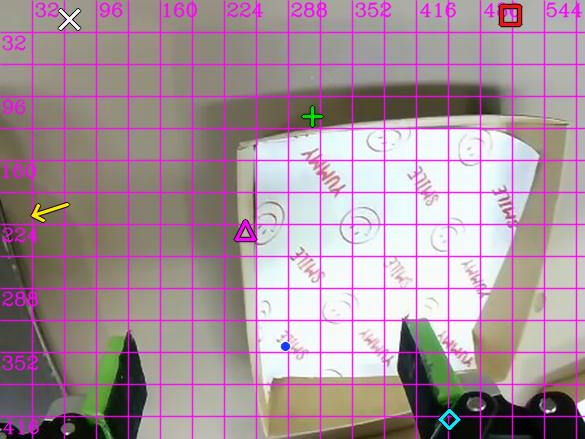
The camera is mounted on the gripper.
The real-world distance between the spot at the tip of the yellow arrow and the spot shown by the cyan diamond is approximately 0.17m.
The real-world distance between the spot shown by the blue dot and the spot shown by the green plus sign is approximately 0.11m.
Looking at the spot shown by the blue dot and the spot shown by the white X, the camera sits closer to the spot shown by the white X.
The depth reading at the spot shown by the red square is 0.17m.
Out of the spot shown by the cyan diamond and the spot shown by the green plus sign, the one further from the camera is the spot shown by the green plus sign.
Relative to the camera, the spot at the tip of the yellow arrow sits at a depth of 0.17m.
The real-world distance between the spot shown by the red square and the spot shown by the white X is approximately 0.18m.
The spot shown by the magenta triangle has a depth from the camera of 0.17m.
